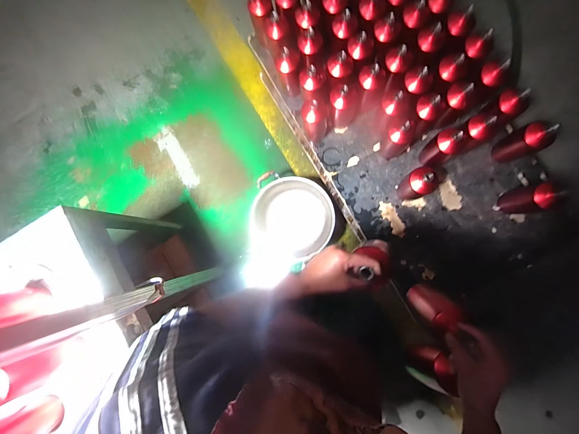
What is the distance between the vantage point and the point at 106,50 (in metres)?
1.521

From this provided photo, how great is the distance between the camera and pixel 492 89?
0.810m

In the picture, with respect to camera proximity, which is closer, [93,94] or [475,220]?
[475,220]

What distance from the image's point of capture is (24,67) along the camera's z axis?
1.525 meters

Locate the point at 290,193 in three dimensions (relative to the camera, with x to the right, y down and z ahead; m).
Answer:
(0.005, -0.098, 1.164)

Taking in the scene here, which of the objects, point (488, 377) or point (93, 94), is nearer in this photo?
point (488, 377)

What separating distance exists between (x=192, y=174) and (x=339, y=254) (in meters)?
1.153

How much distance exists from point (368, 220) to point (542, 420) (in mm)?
1070

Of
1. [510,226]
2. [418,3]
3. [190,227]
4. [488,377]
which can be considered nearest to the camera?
[488,377]

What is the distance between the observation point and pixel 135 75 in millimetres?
1499

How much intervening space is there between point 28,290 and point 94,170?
1016 millimetres

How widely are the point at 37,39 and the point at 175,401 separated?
2.180m

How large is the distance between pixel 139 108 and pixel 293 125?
2.809 ft

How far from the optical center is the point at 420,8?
2.750 ft

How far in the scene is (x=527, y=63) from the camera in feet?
5.111

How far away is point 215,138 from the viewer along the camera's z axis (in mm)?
1418

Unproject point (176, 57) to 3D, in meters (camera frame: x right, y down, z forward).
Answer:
(-0.591, -0.837, 1.467)

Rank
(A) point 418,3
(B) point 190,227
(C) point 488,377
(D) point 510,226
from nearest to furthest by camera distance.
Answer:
1. (C) point 488,377
2. (A) point 418,3
3. (D) point 510,226
4. (B) point 190,227

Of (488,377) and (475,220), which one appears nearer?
(488,377)

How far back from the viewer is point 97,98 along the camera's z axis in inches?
59.39

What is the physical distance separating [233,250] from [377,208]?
712 mm

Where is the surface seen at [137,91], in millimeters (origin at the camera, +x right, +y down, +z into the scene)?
(-807, -670, 1489)

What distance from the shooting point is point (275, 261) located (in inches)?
47.55
